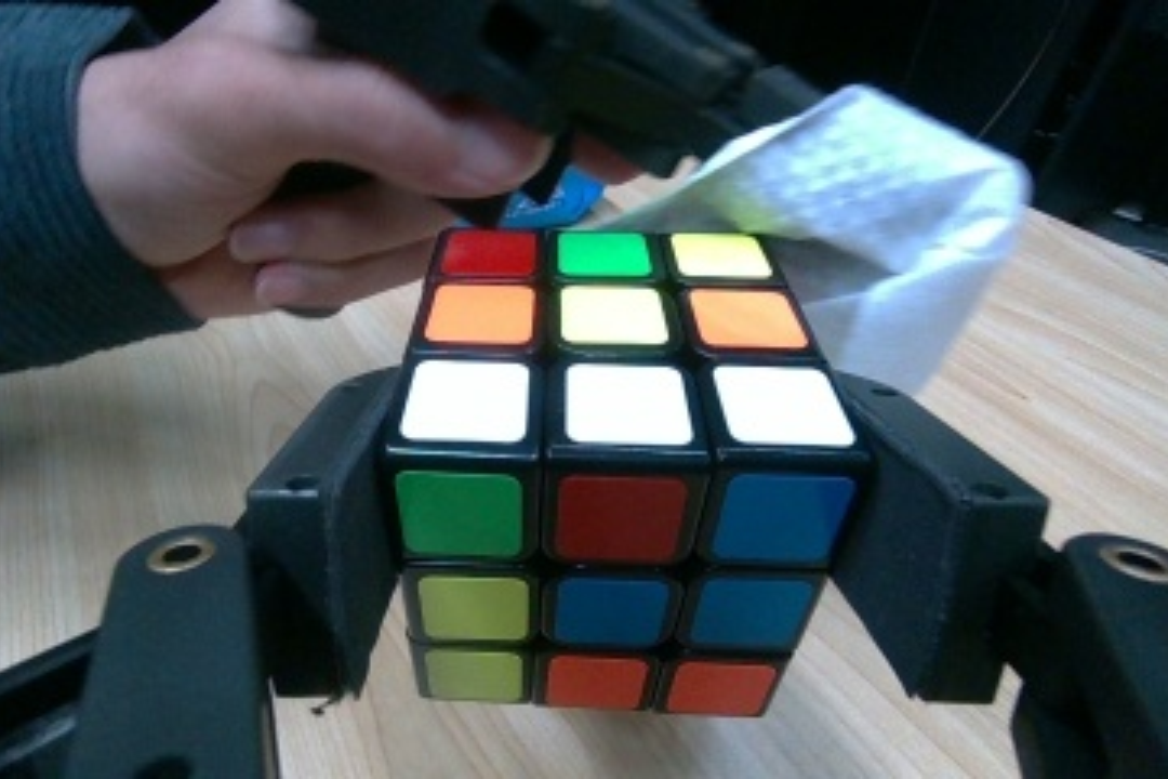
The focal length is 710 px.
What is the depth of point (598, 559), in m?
0.08
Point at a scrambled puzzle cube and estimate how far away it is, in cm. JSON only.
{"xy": [614, 472], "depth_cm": 7.1}
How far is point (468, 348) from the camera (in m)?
0.08
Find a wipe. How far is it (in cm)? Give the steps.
Position in the image: (854, 209)
Endpoints: (730, 145), (978, 294)
Span in pixels = √((978 − 730)² + (294 − 145)²) = 289 px
Physical span ≈ 4.5 cm
Depth = focal length × physical span ÷ span in pixels = 710 × 4.5 ÷ 289 = 11.1 cm
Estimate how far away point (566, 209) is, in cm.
39.0
